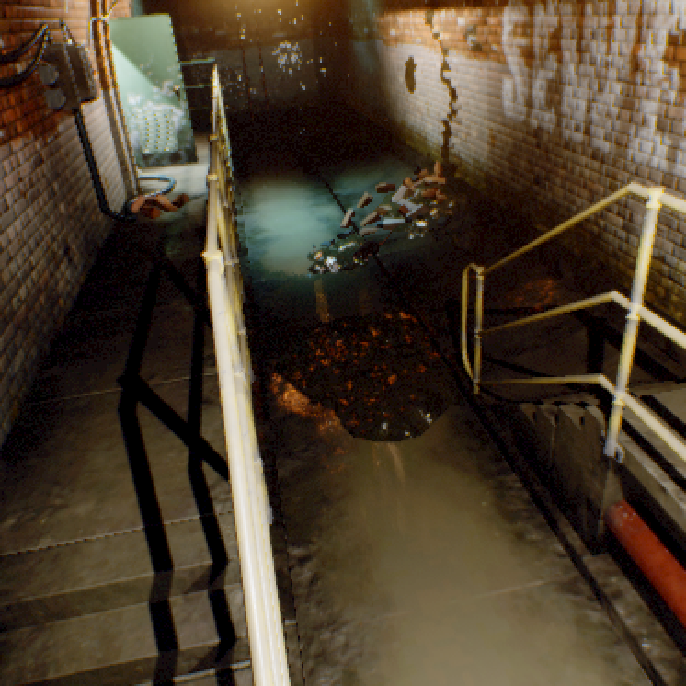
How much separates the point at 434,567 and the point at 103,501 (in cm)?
194

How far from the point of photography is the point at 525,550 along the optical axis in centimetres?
361

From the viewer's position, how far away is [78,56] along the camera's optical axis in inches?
213

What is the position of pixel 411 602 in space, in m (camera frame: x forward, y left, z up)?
(3.37, -0.39, -1.48)

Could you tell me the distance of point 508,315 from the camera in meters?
5.75

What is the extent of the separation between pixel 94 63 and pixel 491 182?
198 inches

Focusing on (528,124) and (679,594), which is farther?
(528,124)

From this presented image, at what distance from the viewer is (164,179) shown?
8516 mm

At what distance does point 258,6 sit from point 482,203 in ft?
34.2

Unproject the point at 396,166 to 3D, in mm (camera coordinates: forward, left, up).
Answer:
(10517, -956, 3163)

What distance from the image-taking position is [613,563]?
10.9ft

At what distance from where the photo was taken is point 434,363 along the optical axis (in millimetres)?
5456

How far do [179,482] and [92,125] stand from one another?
16.9 feet

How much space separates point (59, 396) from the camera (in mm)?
3718

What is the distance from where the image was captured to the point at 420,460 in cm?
439

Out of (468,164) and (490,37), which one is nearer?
(490,37)

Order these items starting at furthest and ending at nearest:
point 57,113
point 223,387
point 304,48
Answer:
point 304,48 → point 57,113 → point 223,387

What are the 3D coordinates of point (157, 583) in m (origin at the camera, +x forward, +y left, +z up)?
(2.49, 0.79, -1.02)

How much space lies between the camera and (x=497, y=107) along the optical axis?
678 cm

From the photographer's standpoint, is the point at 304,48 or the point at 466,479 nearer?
the point at 466,479

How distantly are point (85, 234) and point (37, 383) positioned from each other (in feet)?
7.29

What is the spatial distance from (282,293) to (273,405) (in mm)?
2349

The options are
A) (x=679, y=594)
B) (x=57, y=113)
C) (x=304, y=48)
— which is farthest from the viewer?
(x=304, y=48)
